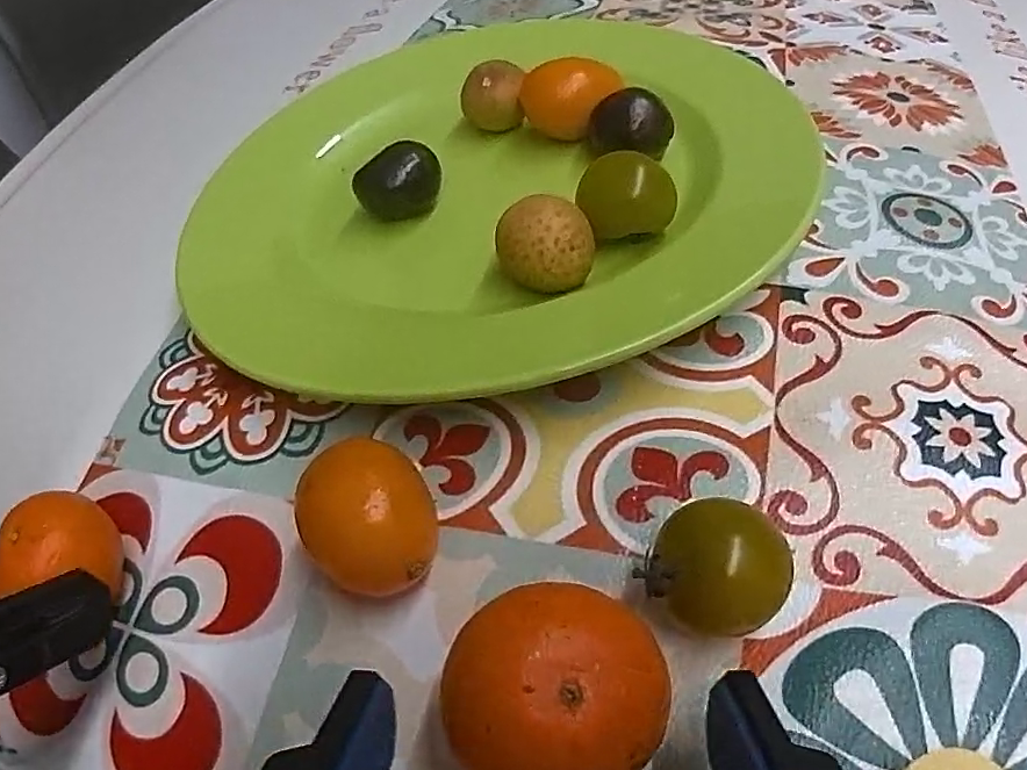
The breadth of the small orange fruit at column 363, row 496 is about 29 mm.
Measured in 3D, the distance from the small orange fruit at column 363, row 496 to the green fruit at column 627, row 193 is 108 mm.
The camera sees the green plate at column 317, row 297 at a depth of 198 mm.
